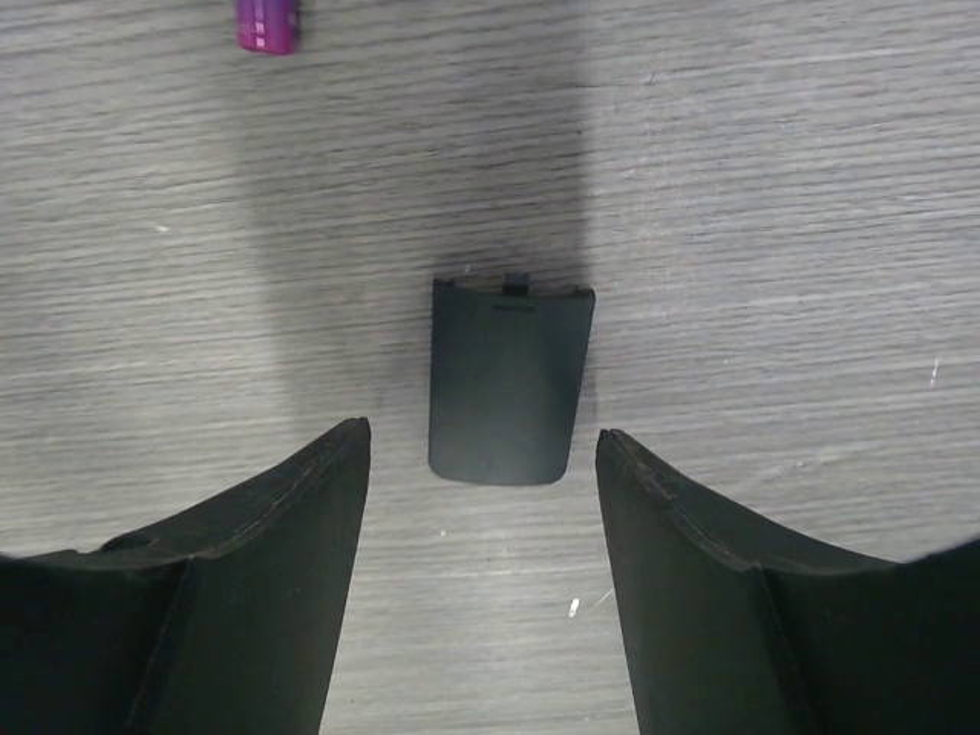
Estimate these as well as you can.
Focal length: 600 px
Question: How far away from the fingertips is the purple-blue battery? Give it in m. Just the number.
Answer: 0.099

